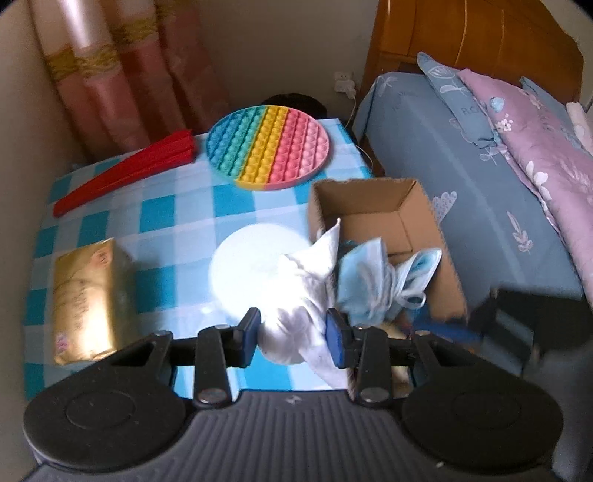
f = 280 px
Please report the distance between the lens and point (x=481, y=300). Report lengths in centimetres. Leave out the unit.
56.4
Can you estimate how far the round rainbow bubble mat at (x=268, y=146) is from the folded red fan at (x=126, y=170)? Report lengths in centimetres. Leave out the unit.
23.4
Distance of the open brown cardboard box at (x=407, y=200) from the lens? Report lengths in centimetres. Leave out the unit.
33.5
Compare the blue-and-white checked tablecloth at (x=185, y=207) with the gold tissue pack at (x=88, y=300): which one is closer to the camera?
gold tissue pack
Where along the depth axis is point (x=86, y=326), counting from the camera? Report lengths in centimetres. Leave out the unit.
21.2
